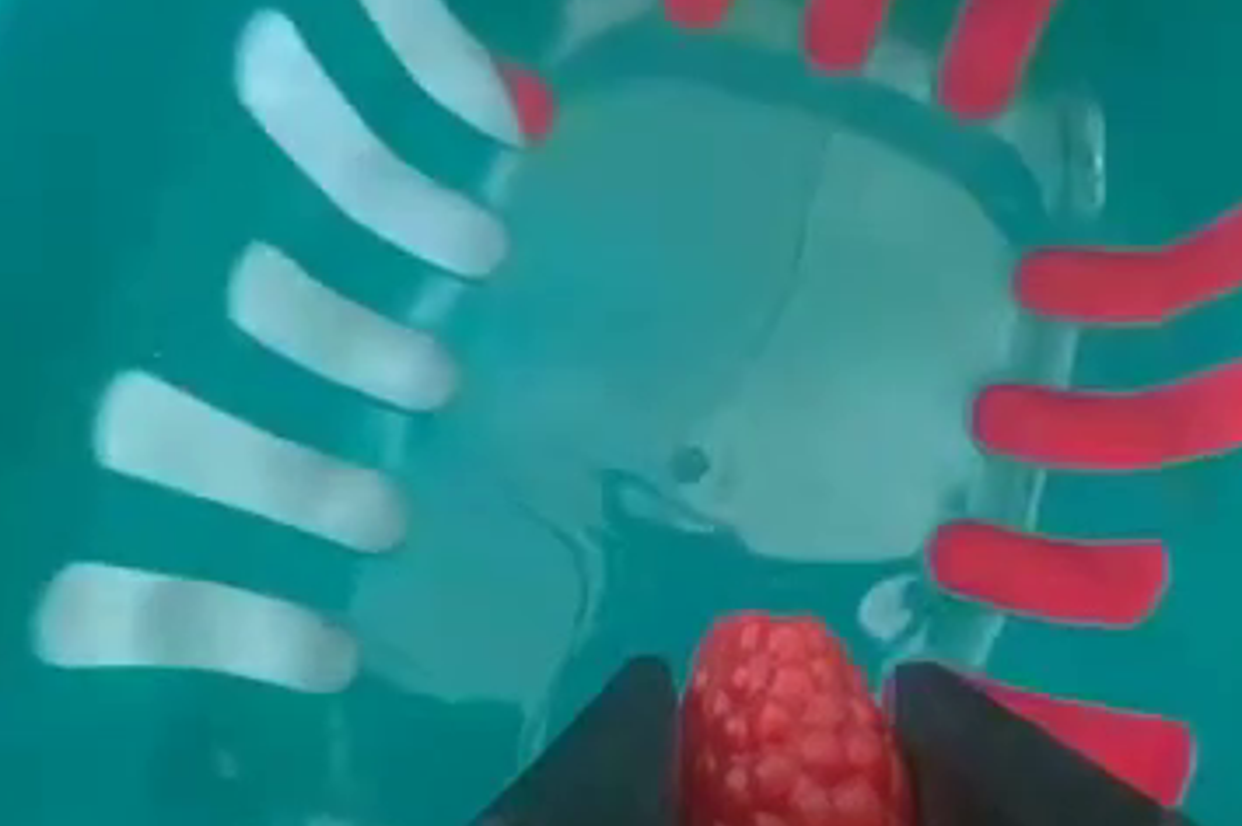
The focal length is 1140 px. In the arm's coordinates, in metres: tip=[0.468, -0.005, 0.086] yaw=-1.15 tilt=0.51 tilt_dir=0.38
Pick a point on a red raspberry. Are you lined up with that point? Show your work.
Red raspberry: at (788, 778)
Going straight down, the gripper lands at: (763, 726)
Offset right in the image ~ 0.001 m
Offset up in the image ~ -0.005 m
Image right, in the arm's axes = (cos(yaw), sin(yaw)) = (cos(-1.15), sin(-1.15)) = (0.408, -0.913)
Image up, in the arm's axes = (-sin(yaw), cos(yaw)) = (0.913, 0.408)
Move = offset right * image right + offset up * image up = 0.001 * (0.408, -0.913) + (-0.005) * (0.913, 0.408) = (-0.004, -0.003) m
Goal = tip + move = (0.468, -0.005) + (-0.004, -0.003) = (0.464, -0.008) m
Length of the move = sqrt((-0.004)**2 + (-0.003)**2) = 0.005 m
Lined up (within 0.02 m)? 0.005 < 0.02, so yes
